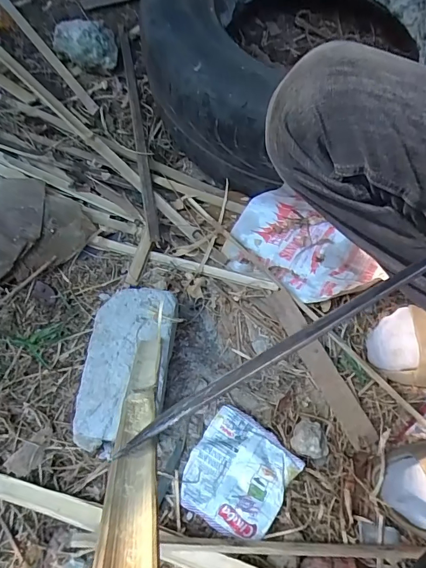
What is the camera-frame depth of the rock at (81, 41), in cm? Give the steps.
Edge pixels: (53, 47), (117, 48)
True size across the view ≈ 12.2 cm
Size in the image = √((117 − 53)² + (48 − 47)²) = 64 px
Focal length ≈ 400 px
Depth = focal length × true size ÷ size in the image = 400 × 12.2 ÷ 64 = 76.2 cm
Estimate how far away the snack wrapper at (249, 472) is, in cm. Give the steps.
Edge pixels: (268, 430), (207, 524)
True size across the view ≈ 13.9 cm
Size in the image = √((268 − 207)² + (524 − 430)²) = 112 px
Depth = focal length × true size ÷ size in the image = 400 × 13.9 ÷ 112 = 49.6 cm
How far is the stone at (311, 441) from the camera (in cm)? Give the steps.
Edge pixels: (308, 418), (308, 458)
True size across the view ≈ 5.0 cm
Size in the image = 458 − 418 = 40 px
Depth = focal length × true size ÷ size in the image = 400 × 5.0 ÷ 40 = 50.0 cm
